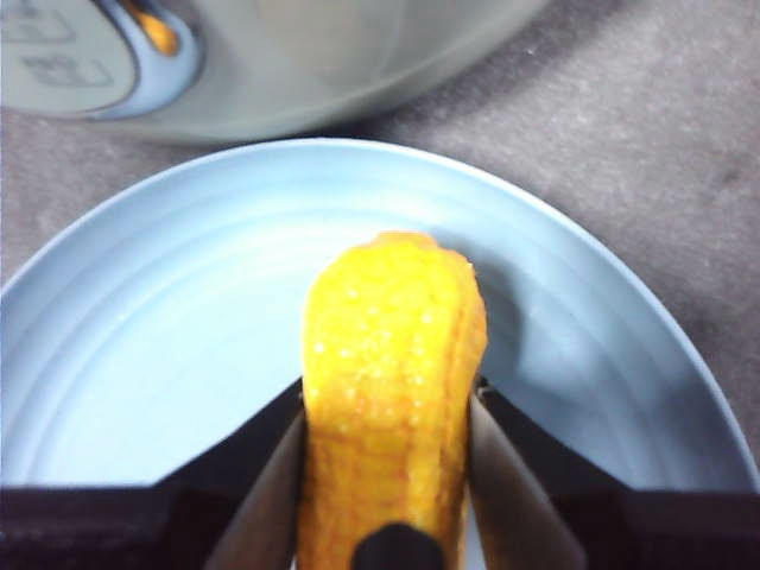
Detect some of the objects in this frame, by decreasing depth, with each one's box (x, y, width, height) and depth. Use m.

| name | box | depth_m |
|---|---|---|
| light blue plate | [1, 140, 757, 350] | 0.152 |
| silver metal kettle | [1, 0, 546, 142] | 0.105 |

